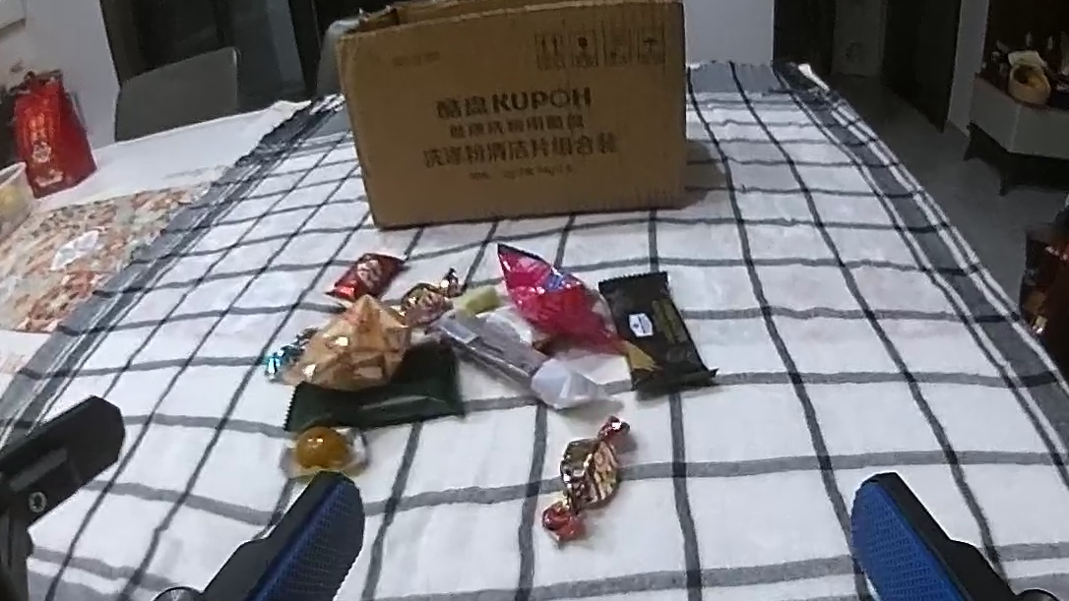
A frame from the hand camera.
The pink bag at <555, 299> lies at a distance from the open cardboard box at <523, 104> of about one hundred fifty-four millimetres.
The round yellow sweet at <324, 451> lies at a distance from the black bar at <656, 330> of about one hundred seventy-five millimetres.
The brown twist candy at <590, 478> lies at a distance from the orange foil bag at <355, 350> of about one hundred twenty-three millimetres.
The breadth of the pink bag at <555, 299> is about thirty-seven millimetres.
The camera is separated from the orange foil bag at <355, 350> by two hundred sixty-three millimetres.
The overall length of the pink bag at <555, 299> works out to eighty-six millimetres.
